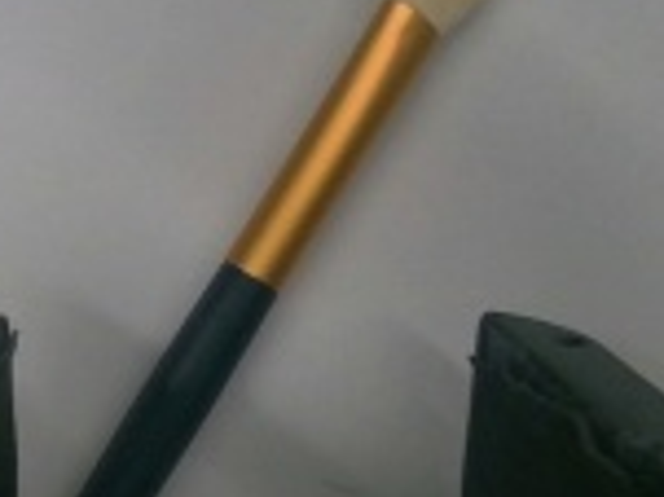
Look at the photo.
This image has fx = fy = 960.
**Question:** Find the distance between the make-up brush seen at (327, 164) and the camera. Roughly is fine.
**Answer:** 11 centimeters

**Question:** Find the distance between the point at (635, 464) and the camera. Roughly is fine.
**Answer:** 7 centimeters

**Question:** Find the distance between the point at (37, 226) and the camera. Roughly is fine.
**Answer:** 11 centimeters

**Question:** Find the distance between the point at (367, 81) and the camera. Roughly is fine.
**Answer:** 11 centimeters

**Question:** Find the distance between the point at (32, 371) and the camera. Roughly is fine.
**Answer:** 11 centimeters

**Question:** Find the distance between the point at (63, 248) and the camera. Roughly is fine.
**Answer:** 11 centimeters

